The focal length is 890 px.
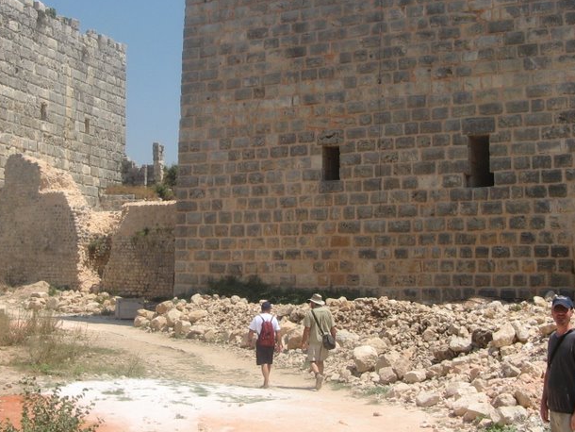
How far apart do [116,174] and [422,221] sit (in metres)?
15.8

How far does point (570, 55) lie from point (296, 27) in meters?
4.41

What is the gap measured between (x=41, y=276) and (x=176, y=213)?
561 centimetres

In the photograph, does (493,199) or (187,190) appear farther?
(187,190)

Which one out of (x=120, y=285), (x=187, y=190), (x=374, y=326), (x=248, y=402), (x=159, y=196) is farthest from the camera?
(x=159, y=196)

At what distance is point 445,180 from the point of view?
44.2 ft

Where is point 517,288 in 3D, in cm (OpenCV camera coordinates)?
(323, 100, 1282)

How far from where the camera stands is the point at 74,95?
25.3 metres

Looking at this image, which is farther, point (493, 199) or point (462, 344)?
point (493, 199)

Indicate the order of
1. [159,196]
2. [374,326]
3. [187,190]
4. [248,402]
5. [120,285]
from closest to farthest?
[248,402]
[374,326]
[187,190]
[120,285]
[159,196]

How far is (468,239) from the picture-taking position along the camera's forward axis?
1324cm

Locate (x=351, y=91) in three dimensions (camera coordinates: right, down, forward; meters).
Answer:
(1.01, -1.99, 14.22)

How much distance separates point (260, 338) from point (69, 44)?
56.1ft

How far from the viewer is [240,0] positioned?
1528 centimetres

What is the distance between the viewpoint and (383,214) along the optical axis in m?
13.9

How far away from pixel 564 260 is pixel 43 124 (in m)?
15.7

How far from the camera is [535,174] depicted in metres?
12.9

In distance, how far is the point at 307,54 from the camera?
1460cm

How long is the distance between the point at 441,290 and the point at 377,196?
1733 millimetres

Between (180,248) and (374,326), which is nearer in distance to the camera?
(374,326)

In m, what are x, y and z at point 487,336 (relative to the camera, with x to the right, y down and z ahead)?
(2.12, 1.27, 9.70)

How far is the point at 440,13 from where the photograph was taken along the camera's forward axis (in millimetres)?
13629

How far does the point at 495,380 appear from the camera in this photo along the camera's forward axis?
835 centimetres
